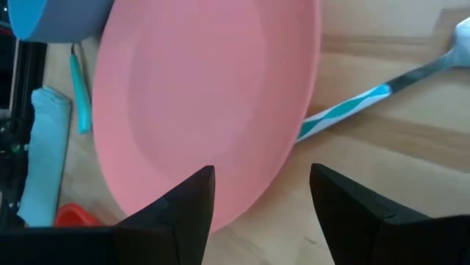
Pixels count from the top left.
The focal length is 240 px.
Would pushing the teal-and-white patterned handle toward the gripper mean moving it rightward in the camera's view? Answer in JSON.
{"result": "no"}
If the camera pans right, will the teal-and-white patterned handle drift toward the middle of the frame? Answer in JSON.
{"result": "yes"}
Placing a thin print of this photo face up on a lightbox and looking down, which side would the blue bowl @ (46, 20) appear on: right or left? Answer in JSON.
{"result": "left"}
